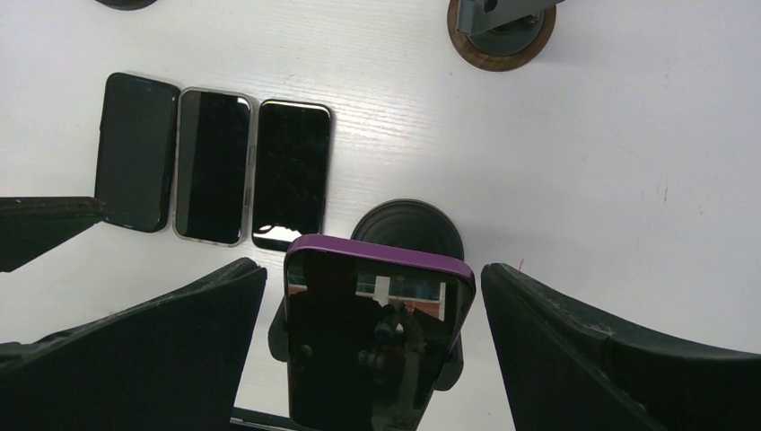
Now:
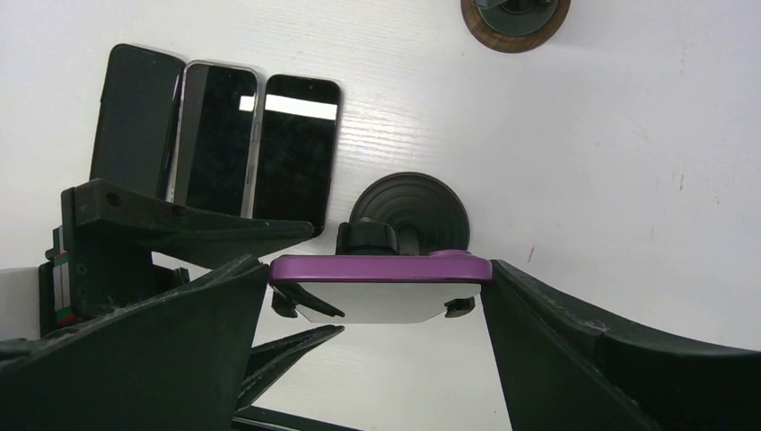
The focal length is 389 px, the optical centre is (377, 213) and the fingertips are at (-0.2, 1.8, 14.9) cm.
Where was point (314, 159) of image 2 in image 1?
[309, 180]
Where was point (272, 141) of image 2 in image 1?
[267, 163]
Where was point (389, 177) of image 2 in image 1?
[384, 206]
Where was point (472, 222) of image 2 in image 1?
[465, 241]
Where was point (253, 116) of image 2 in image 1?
[248, 140]
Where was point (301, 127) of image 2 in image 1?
[295, 150]
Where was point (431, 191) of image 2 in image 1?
[424, 218]
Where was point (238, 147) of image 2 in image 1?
[234, 170]
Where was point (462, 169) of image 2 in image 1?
[453, 189]
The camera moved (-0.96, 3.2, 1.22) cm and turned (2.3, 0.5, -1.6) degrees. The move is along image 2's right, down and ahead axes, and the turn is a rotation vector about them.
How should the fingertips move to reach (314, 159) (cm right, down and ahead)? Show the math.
Same point in image 1: (309, 180)
Lens distortion: small
With the camera's turn undone = (309, 180) rotated by (-2.3, -0.5, 1.6) degrees = (306, 194)
Shift in y = 194 - 159 = 35 px
Pixels from centre = 194 - 213 = -19 px
Depth = (focal length * move down - pixels from centre * move ahead) / shift = (389 * 3.2 - (-19) * 1.22) / 35 = (1244.8 - (-23.18)) / 35 = 1267.98 / 35 = 36.2 cm
Right of the camera = (x - centre x) * depth / focal length = (314 - 377) * 36.2 / 389 = -5.9 cm
Down from the camera = (y - centre y) * depth / focal length = (159 - 213) * 36.2 / 389 = -5.0 cm
Offset = (right, down, depth) - fingertips = (-5.9, -5.0, 36.2) - (-0.2, 1.8, 14.9) = (-5.7, -6.8, 21.3) cm
If I closed now, would that point be between the fingertips? no
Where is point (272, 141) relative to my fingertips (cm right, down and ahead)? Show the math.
Same point in image 1: (267, 163)
Lens distortion: small
With the camera's turn undone = (267, 163) rotated by (-2.3, -0.5, 1.6) degrees = (265, 176)
Shift in y = 176 - 141 = 35 px
Pixels from centre = 176 - 213 = -37 px
Depth = (focal length * move down - pixels from centre * move ahead) / shift = (389 * 3.2 - (-37) * 1.22) / 35 = (1244.8 - (-45.14)) / 35 = 1289.94 / 35 = 36.9 cm
Right of the camera = (x - centre x) * depth / focal length = (272 - 377) * 36.9 / 389 = -10.0 cm
Down from the camera = (y - centre y) * depth / focal length = (141 - 213) * 36.9 / 389 = -6.8 cm
Offset = (right, down, depth) - fingertips = (-10.0, -6.8, 36.9) - (-0.2, 1.8, 14.9) = (-9.8, -8.6, 22.0) cm
If I closed now, would that point be between the fingertips? no
